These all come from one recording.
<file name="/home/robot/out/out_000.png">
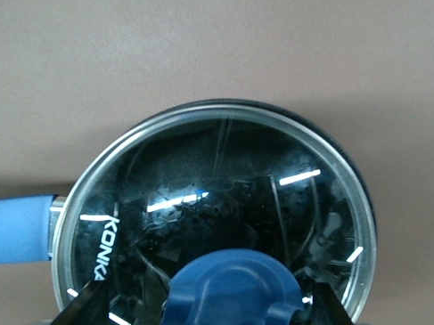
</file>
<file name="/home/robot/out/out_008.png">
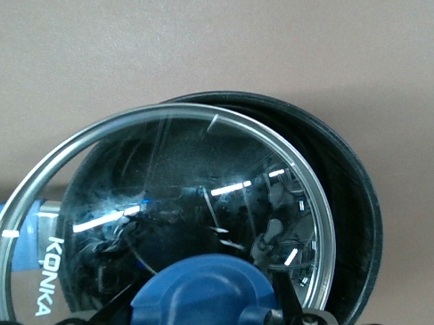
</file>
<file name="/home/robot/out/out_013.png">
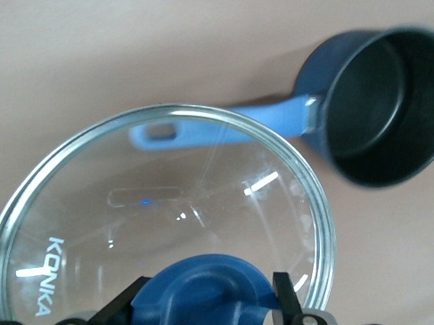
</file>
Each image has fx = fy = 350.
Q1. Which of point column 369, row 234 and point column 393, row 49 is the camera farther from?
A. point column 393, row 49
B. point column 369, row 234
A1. B

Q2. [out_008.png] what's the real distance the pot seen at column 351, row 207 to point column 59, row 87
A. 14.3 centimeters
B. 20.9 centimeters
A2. B

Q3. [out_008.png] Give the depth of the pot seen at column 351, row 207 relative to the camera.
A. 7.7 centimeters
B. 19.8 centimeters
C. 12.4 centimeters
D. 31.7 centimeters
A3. B

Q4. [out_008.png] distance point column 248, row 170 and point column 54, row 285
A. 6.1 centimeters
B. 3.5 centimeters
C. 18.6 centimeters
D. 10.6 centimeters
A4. D

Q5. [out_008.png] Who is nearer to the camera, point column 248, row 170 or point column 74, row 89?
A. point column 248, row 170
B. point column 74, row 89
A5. A

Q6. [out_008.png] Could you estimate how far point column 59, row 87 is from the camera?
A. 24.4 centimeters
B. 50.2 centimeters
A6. A

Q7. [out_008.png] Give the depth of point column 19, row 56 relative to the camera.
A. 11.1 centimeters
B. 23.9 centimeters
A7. B

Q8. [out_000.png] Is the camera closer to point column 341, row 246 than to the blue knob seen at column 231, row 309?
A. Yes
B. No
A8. B

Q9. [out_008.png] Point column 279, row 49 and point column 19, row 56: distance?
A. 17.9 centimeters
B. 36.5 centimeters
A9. A

